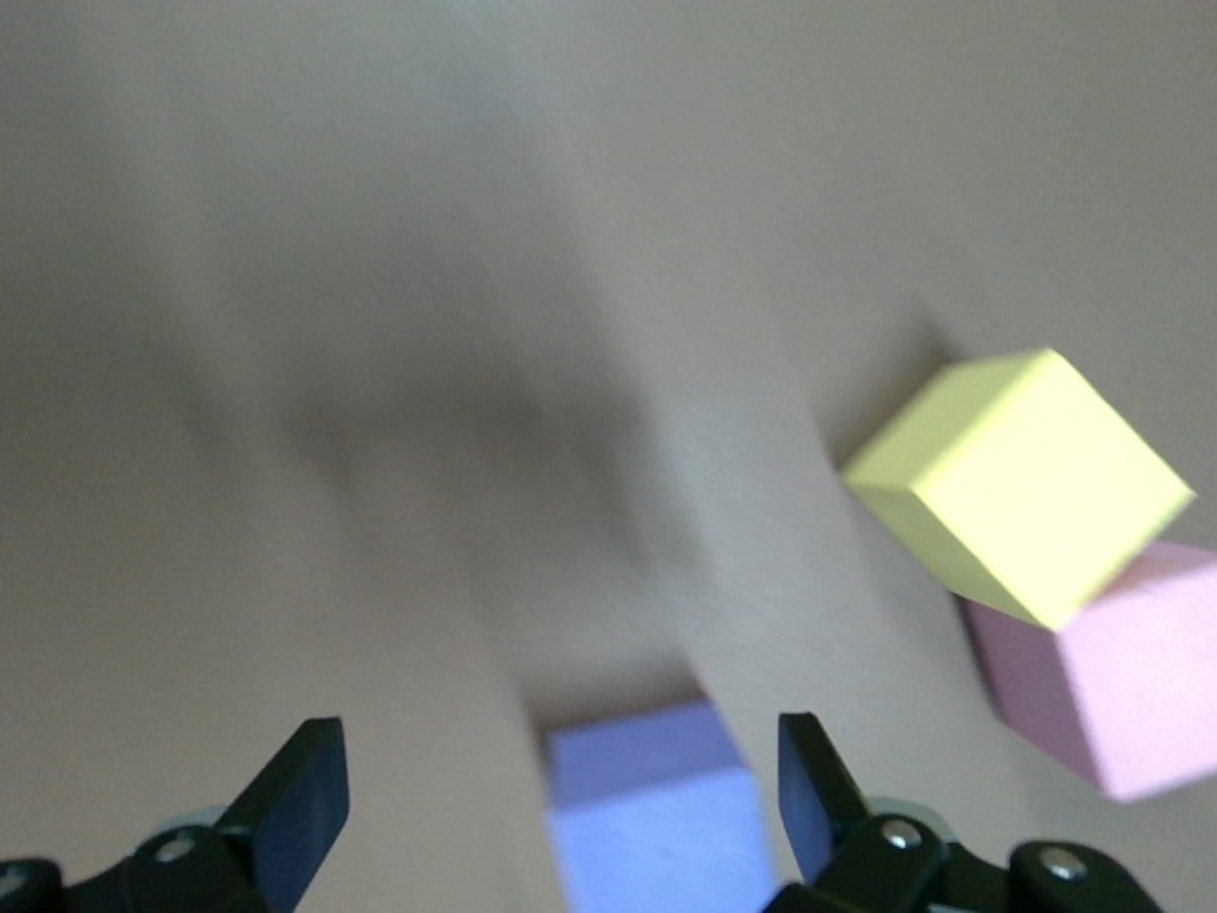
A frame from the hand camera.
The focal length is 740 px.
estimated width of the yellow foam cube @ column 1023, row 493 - 8.7 cm
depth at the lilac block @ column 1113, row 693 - 21.7 cm
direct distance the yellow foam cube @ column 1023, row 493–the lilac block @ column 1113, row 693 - 6.7 cm
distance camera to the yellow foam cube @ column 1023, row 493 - 21.2 cm
